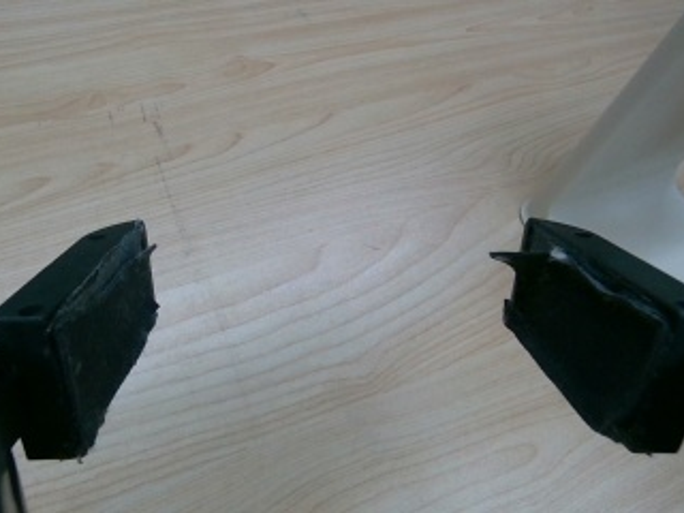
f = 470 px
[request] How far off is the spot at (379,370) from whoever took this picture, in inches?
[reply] It's about 8.8 inches away.
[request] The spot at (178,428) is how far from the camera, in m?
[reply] Its depth is about 0.195 metres.
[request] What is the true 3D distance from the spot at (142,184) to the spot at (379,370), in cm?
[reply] Looks like 16.8 centimetres.
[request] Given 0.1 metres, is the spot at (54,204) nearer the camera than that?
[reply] no
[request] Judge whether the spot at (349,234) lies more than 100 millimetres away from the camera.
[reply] yes
